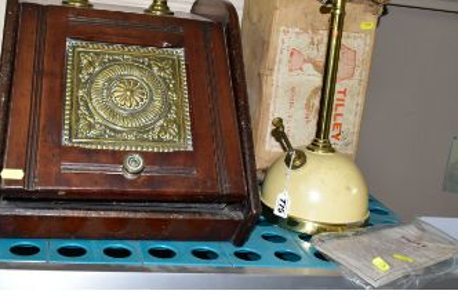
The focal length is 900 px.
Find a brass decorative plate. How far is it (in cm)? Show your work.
Pixel: (126, 98)
Edges: (65, 80), (189, 116)
Apparent size = √((189 - 65)² + (116 - 80)²) = 129 px
True size ≈ 18.1 cm
Depth = focal length · true size / apparent size = 900 · 18.1 / 129 = 126.3 cm
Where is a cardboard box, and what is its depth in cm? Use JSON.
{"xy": [302, 58], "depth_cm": 149.8}
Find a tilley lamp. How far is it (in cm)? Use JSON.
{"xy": [319, 166], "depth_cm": 132.9}
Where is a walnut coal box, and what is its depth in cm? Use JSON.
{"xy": [119, 124], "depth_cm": 124.1}
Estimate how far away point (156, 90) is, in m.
1.279
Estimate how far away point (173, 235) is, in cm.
122.5
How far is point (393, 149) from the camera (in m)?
1.908
